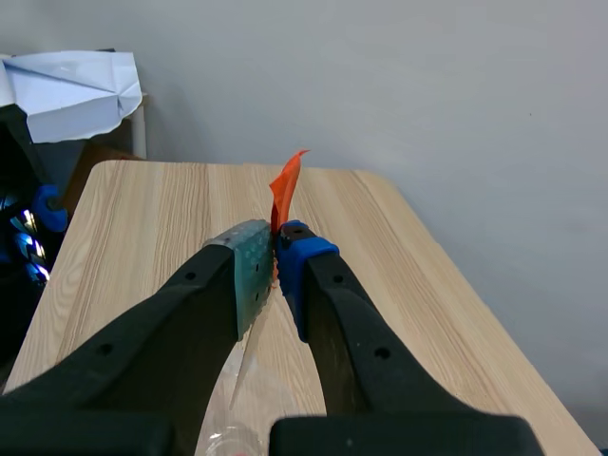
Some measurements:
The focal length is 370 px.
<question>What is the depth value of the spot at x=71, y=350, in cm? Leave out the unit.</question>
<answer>39.0</answer>
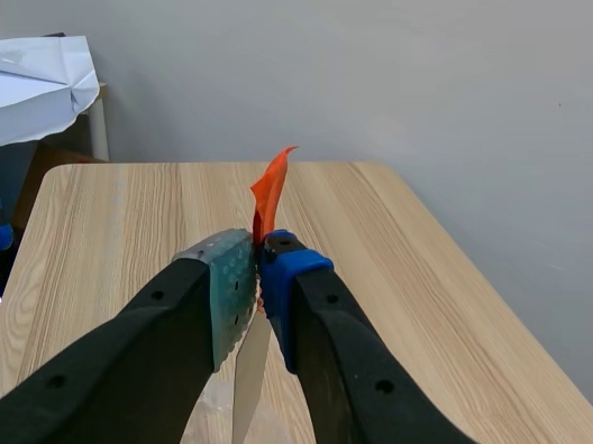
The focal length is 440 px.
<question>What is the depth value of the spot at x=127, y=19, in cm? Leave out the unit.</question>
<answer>85.9</answer>
